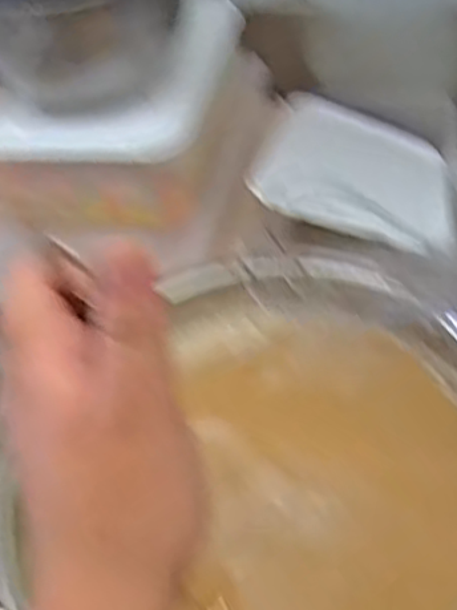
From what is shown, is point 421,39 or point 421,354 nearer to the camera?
point 421,354

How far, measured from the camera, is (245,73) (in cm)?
66.0

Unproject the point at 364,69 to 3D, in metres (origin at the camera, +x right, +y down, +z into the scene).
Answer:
(0.119, -0.206, 0.697)

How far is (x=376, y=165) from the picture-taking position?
65.8 cm

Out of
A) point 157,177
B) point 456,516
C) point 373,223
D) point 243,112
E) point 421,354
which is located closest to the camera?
point 456,516

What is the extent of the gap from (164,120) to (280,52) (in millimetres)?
252

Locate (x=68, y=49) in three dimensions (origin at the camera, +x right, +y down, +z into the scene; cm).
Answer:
(-9.7, -15.6, 50.7)

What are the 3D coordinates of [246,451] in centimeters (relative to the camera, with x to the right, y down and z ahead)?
(1.1, 7.8, 45.0)

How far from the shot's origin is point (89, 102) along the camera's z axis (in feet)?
1.730

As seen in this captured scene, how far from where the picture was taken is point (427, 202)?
1.994 feet

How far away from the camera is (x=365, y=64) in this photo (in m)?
0.693

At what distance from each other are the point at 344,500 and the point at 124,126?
10.57 inches

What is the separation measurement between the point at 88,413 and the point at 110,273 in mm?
40

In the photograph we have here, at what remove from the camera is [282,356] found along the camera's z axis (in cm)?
48.3

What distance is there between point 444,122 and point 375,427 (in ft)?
1.040

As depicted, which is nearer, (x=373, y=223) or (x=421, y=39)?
(x=373, y=223)

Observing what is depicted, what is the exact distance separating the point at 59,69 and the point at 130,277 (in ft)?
1.030

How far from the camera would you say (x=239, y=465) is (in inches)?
17.44

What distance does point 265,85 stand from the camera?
0.686 metres

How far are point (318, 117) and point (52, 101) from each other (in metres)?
0.264

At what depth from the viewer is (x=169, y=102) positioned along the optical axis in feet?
1.766

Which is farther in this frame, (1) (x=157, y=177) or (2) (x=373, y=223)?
(2) (x=373, y=223)

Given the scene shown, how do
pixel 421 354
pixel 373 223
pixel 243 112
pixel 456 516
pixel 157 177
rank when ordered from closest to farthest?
pixel 456 516 < pixel 421 354 < pixel 157 177 < pixel 373 223 < pixel 243 112
